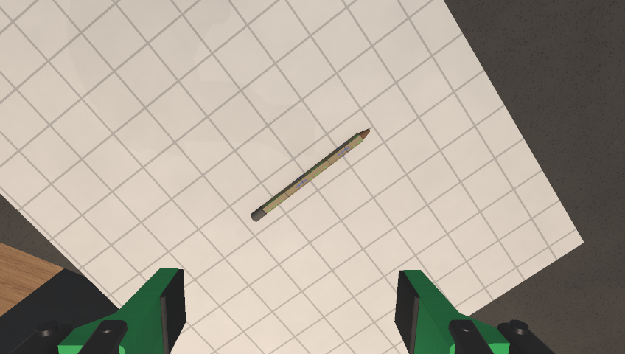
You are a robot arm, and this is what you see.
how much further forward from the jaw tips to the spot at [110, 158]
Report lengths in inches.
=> 8.2 inches
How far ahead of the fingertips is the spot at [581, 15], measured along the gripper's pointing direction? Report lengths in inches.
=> 8.0 inches
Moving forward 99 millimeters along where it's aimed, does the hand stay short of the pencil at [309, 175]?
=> yes
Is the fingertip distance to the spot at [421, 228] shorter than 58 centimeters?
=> yes
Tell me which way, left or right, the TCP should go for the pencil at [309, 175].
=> right
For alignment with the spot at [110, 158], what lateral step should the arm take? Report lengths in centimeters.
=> left 17.1 centimeters
